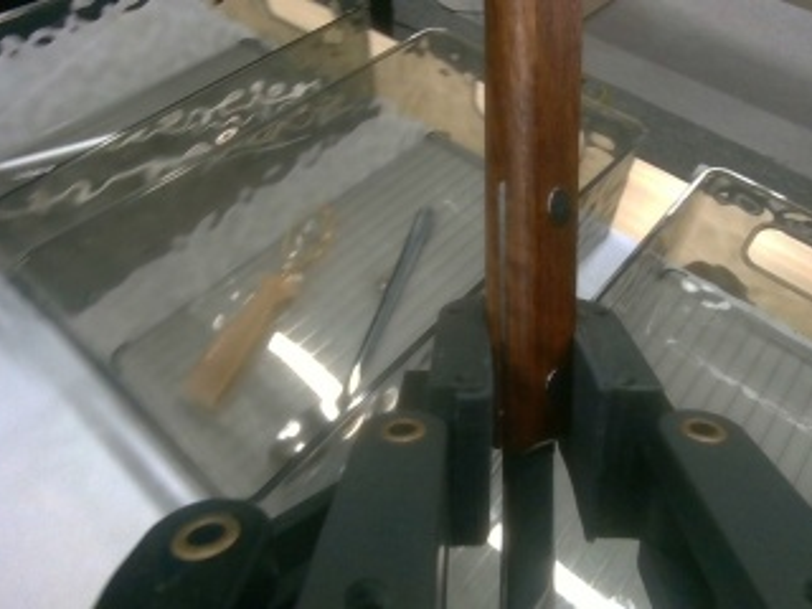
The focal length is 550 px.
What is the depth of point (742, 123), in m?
1.567
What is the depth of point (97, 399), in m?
0.270
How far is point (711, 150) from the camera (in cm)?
148.4
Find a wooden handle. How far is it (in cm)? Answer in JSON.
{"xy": [237, 343], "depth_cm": 27.7}
